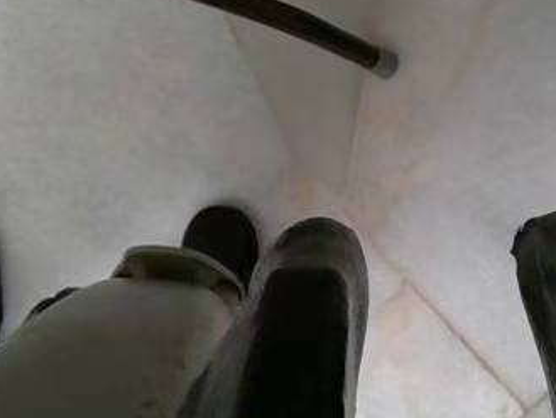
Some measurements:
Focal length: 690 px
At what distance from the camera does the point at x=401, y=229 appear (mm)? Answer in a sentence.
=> The estimated depth of the point at x=401, y=229 from the camera is 631mm.
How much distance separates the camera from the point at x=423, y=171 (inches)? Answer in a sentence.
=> The point at x=423, y=171 lies at roughly 24.6in from the camera.
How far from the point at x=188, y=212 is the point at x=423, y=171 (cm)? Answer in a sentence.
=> The straight-line distance between the point at x=423, y=171 and the point at x=188, y=212 is 21.9cm.
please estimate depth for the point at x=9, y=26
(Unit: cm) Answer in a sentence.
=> The range from the camera to the point at x=9, y=26 is 62.8cm.
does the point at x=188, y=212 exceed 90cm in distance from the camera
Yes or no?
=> no
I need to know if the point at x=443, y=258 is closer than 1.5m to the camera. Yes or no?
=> yes
